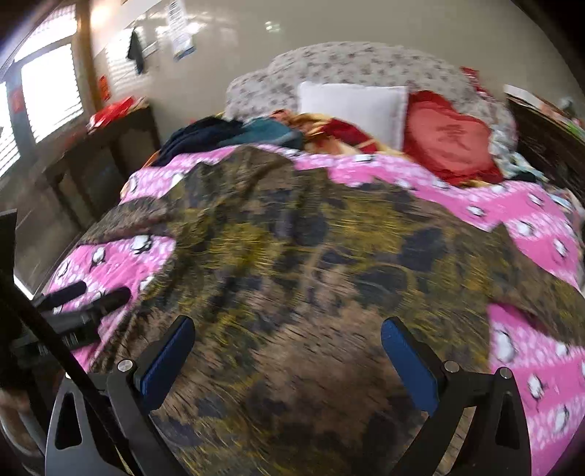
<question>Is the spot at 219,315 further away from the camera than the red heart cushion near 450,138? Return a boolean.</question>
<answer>False</answer>
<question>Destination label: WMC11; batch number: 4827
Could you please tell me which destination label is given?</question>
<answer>WMC11</answer>
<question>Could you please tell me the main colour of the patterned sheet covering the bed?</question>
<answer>The sheet is mainly pink.</answer>
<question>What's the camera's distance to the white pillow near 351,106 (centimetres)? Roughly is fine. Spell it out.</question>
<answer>Sixty-four centimetres</answer>
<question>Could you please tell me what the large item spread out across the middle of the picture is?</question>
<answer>A dark patterned garment with long sleeves.</answer>
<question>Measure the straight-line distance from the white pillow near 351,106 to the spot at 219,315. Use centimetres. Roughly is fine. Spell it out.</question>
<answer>Seventy-six centimetres</answer>
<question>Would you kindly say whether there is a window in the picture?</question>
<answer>Yes, there is.</answer>
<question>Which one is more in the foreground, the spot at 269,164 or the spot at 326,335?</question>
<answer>The spot at 326,335</answer>
